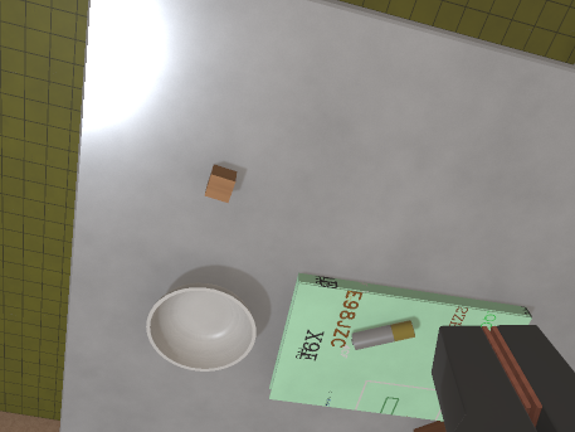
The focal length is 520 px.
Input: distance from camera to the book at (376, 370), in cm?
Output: 46.3
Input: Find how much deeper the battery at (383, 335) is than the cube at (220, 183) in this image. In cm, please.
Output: 6.2
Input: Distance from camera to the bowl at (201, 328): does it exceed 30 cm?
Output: Yes.
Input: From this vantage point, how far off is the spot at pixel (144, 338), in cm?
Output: 45.5
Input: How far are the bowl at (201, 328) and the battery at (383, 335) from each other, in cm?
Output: 15.3
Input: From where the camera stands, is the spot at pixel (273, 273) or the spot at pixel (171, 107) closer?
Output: spot at pixel (171, 107)
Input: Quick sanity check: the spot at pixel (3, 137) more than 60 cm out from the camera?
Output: Yes.
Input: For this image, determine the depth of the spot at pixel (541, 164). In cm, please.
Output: 38.6
